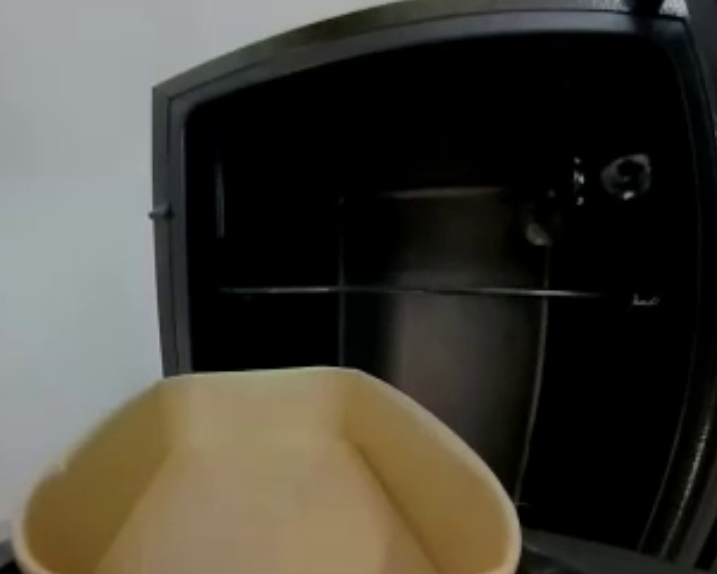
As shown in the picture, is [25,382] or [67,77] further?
[67,77]

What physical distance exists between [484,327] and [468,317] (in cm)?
2.5

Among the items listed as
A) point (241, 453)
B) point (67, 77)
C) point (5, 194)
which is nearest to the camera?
point (241, 453)

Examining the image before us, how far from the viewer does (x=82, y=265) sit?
475 mm

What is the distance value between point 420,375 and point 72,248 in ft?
1.874

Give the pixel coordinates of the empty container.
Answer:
(267, 532)

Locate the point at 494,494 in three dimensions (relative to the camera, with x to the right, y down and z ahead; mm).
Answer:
(37, 51, 84)

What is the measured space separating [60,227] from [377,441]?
22.51 inches

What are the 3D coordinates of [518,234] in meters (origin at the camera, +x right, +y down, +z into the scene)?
(0.205, -0.070, 0.469)

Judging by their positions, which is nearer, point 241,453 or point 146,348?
point 241,453

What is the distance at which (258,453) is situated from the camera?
0.527ft

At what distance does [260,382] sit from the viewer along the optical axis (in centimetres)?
18.1

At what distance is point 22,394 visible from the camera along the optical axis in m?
0.352

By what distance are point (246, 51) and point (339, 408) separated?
0.820 feet

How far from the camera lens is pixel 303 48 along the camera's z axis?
22.4 cm

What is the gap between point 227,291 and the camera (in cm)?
28.6

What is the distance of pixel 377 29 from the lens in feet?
0.692

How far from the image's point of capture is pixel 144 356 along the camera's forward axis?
58.2 cm
